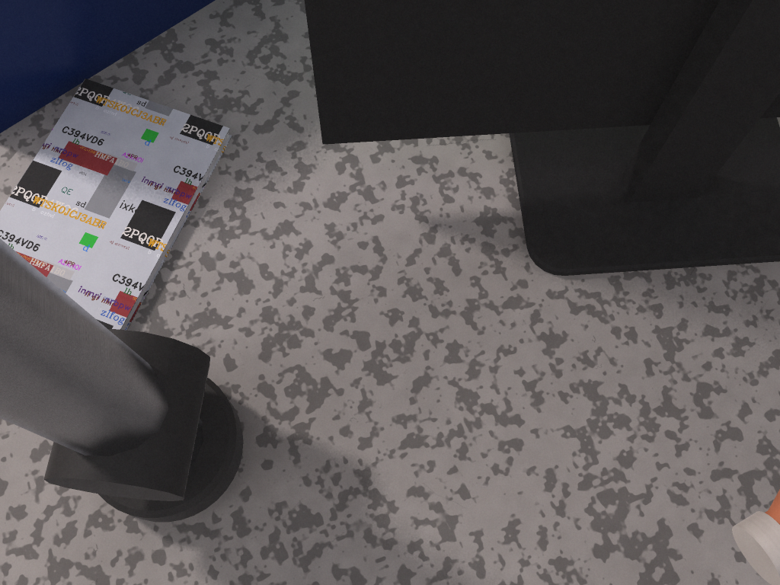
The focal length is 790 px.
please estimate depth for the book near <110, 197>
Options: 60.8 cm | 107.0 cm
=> 60.8 cm
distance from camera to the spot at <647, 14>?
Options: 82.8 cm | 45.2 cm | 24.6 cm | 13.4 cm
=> 45.2 cm
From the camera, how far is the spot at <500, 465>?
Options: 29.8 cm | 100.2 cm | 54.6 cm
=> 54.6 cm
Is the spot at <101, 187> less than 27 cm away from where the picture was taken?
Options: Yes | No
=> No
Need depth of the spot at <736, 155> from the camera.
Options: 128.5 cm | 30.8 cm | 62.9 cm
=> 62.9 cm
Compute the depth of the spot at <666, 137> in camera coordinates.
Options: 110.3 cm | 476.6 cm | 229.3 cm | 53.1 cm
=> 53.1 cm
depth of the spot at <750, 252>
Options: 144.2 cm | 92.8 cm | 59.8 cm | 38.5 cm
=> 59.8 cm
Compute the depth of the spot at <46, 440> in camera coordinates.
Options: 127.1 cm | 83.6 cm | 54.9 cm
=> 54.9 cm
